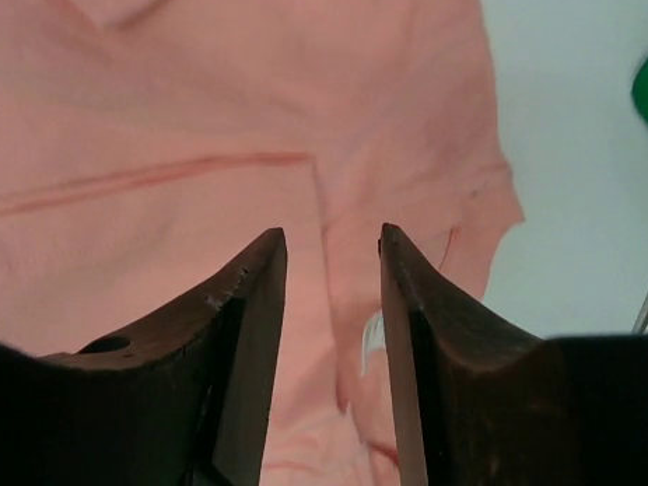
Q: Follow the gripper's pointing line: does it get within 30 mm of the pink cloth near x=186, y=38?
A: No.
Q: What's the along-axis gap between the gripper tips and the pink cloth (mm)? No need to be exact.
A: 79 mm.
